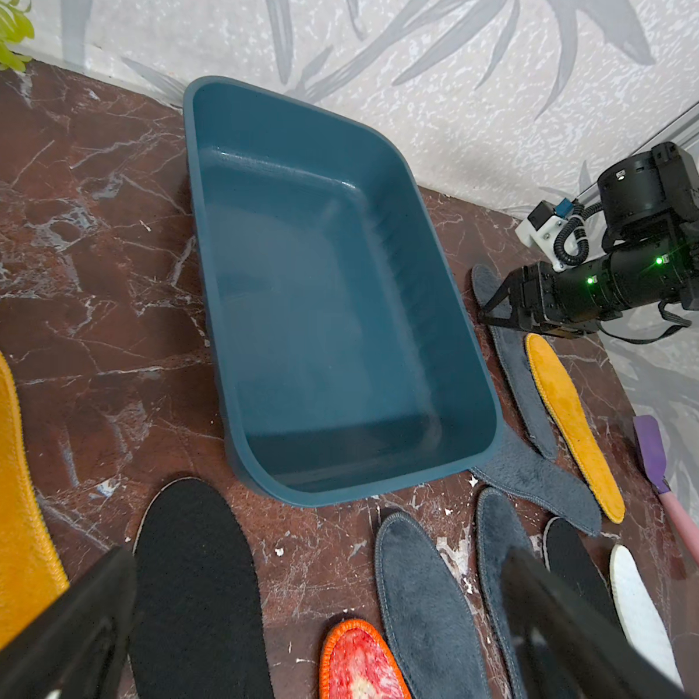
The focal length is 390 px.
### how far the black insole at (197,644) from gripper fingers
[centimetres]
About 19.3 cm.

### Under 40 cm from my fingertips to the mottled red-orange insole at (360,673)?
Yep.

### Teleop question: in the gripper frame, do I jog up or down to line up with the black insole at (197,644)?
Down.

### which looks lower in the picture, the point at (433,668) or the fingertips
The point at (433,668).

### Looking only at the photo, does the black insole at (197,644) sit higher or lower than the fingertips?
Lower.

